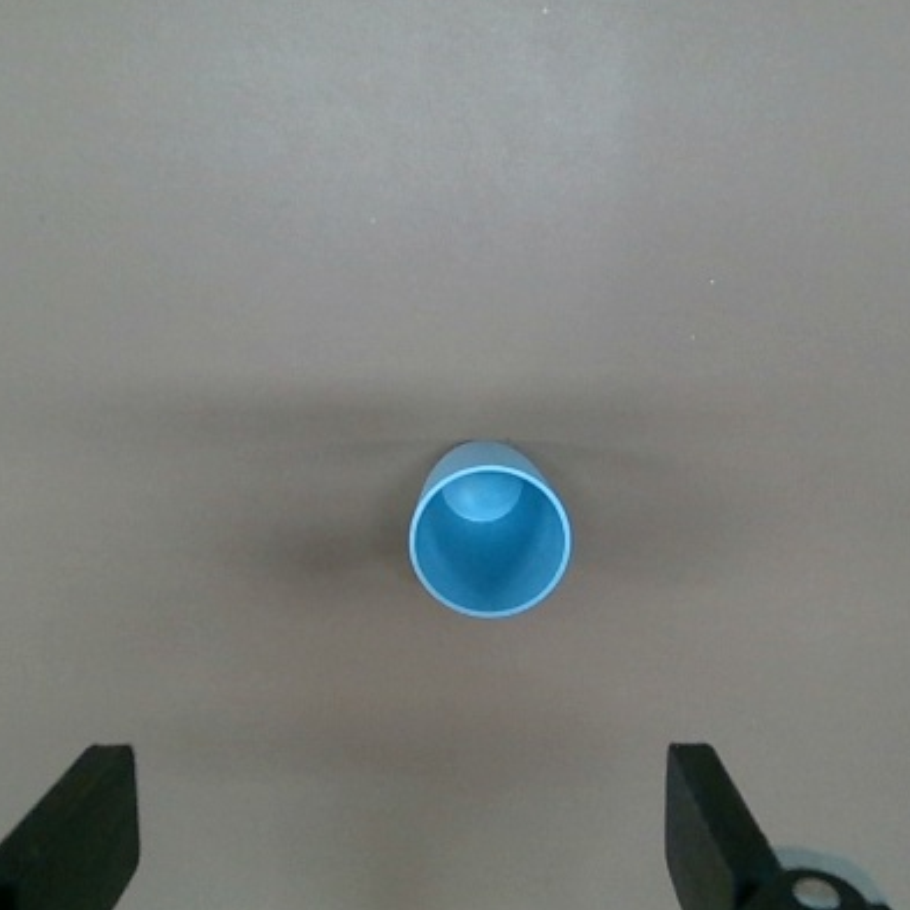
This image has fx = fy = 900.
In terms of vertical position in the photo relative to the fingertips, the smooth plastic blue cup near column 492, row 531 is further up.
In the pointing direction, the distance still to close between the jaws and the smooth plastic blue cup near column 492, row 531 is 0.370 metres.
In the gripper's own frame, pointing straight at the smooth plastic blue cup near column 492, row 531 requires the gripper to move down.
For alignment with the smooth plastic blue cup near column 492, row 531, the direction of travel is right.
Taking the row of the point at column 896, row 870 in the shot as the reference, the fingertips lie above it.
